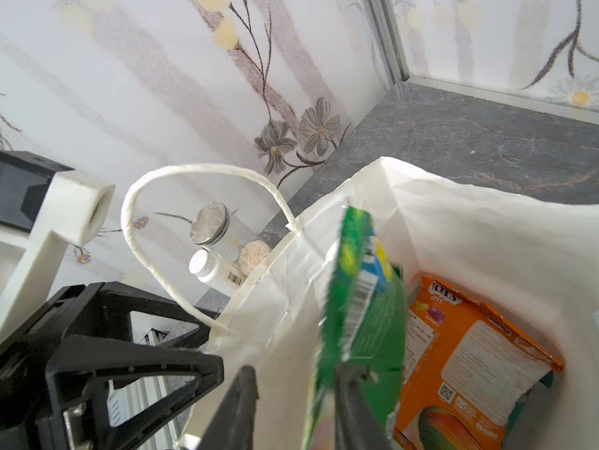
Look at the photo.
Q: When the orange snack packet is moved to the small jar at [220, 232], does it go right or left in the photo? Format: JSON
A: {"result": "left"}
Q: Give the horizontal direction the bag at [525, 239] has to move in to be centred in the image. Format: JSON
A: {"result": "left"}
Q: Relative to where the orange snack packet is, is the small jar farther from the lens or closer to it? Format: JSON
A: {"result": "farther"}
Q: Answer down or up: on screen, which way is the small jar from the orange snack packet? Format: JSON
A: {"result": "up"}
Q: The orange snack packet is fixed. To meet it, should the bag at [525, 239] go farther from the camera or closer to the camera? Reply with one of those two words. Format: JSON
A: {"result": "farther"}
